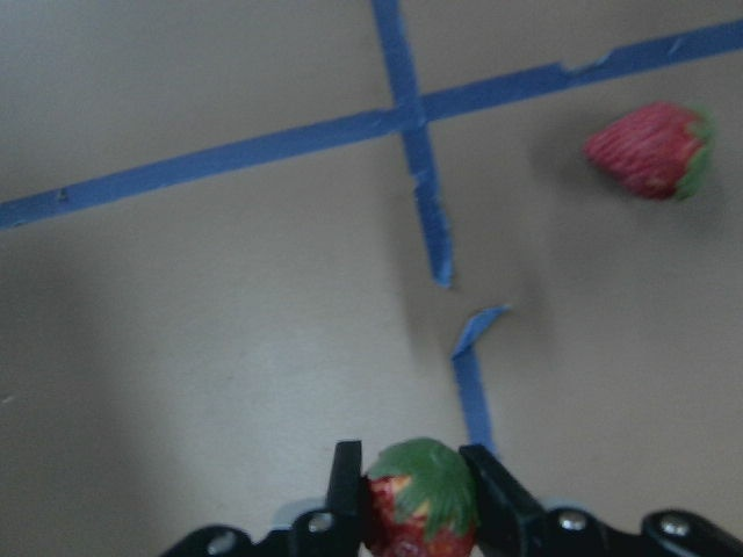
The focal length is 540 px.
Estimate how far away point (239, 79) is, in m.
0.19
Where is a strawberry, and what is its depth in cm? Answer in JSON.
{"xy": [654, 150], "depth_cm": 16.0}
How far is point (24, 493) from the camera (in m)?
0.22
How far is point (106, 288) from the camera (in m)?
0.21
